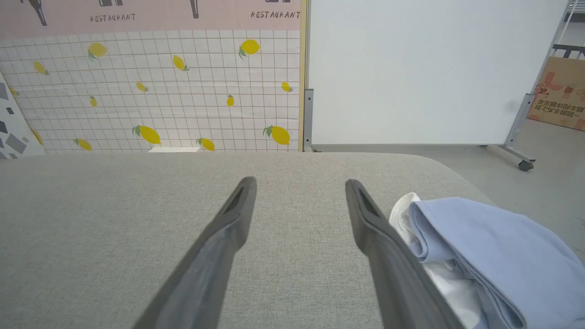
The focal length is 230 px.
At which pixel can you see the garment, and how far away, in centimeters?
(475,251), 22.6 centimeters

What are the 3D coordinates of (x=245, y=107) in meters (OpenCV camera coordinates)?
(-0.199, -0.242, 0.963)

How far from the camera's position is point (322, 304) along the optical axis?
0.725 feet

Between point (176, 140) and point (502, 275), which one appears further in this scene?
point (176, 140)

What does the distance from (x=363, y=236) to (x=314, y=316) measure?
17.6cm

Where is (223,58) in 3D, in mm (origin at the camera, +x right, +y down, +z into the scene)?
(-266, -409, 867)

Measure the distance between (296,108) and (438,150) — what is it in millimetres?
913

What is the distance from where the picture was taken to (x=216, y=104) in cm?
95.7

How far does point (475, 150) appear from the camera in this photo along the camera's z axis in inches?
53.16

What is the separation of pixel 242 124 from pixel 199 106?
0.190m

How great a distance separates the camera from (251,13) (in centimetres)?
79.5

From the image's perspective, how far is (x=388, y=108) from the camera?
1145 millimetres

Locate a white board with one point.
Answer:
[425,68]

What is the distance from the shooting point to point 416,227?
27.1 cm

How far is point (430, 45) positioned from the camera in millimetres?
1003

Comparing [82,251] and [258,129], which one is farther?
[258,129]

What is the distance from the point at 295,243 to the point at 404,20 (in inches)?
43.04

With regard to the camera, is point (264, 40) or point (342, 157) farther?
point (264, 40)

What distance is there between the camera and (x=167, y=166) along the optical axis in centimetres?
44.4
